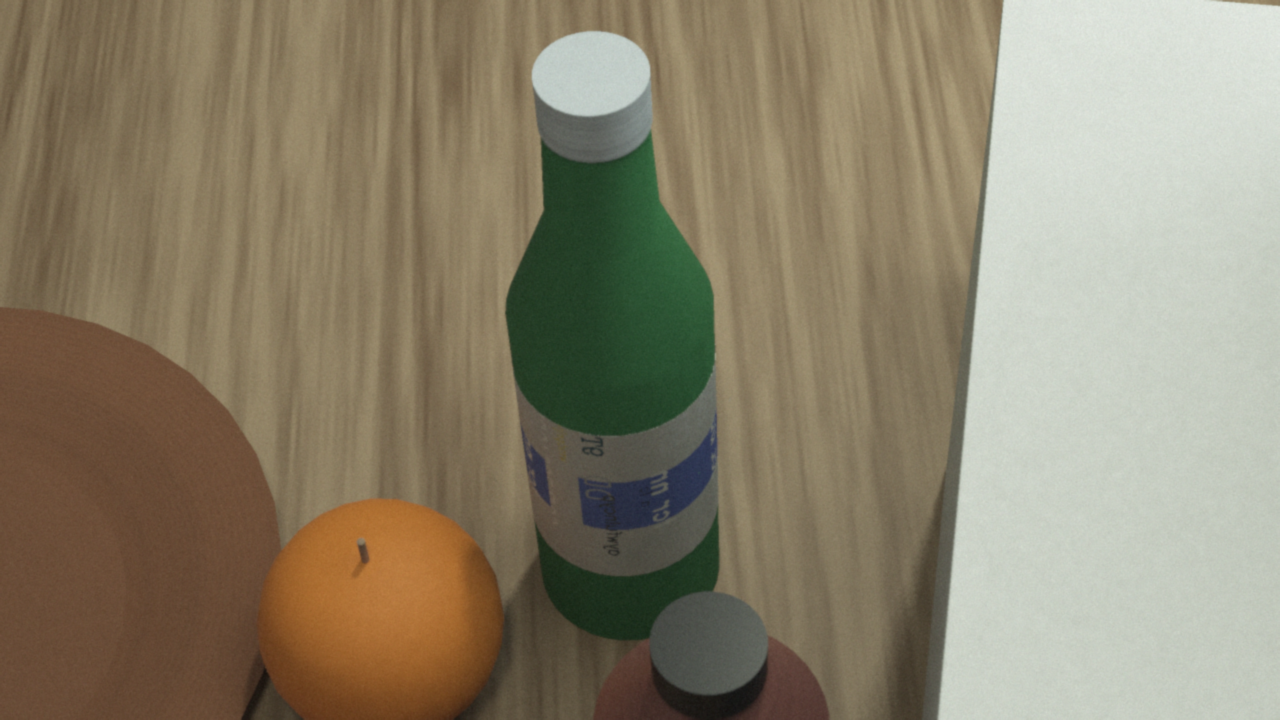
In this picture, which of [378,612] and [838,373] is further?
[838,373]

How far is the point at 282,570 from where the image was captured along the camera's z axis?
2.213 ft

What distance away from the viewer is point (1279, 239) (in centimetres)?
52.9

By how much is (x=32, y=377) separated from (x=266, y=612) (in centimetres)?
16.8

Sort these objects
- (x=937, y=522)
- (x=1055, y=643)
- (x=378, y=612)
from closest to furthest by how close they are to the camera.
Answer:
(x=1055, y=643)
(x=378, y=612)
(x=937, y=522)

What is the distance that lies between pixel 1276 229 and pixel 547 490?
0.240m

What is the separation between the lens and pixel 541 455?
659mm

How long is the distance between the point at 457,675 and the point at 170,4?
0.376m

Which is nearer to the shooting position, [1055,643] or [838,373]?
[1055,643]

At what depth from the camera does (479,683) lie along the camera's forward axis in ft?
2.235

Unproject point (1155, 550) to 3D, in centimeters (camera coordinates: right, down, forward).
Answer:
(11.1, 4.1, 47.7)

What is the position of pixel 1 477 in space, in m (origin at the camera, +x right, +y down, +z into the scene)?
(-0.222, 0.041, 0.770)

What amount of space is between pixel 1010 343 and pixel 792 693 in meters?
0.123

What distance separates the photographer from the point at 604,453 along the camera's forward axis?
641 mm

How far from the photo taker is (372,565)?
66.3cm

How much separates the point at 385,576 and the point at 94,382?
0.179 m

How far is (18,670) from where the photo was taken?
723mm

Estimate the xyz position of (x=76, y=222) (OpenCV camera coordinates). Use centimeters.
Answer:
(-21.5, -5.3, 84.7)

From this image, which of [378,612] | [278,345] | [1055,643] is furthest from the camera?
[278,345]

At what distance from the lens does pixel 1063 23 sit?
0.576 metres

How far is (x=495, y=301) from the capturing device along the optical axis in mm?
815

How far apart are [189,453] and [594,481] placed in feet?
0.588

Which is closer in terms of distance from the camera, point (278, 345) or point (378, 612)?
point (378, 612)
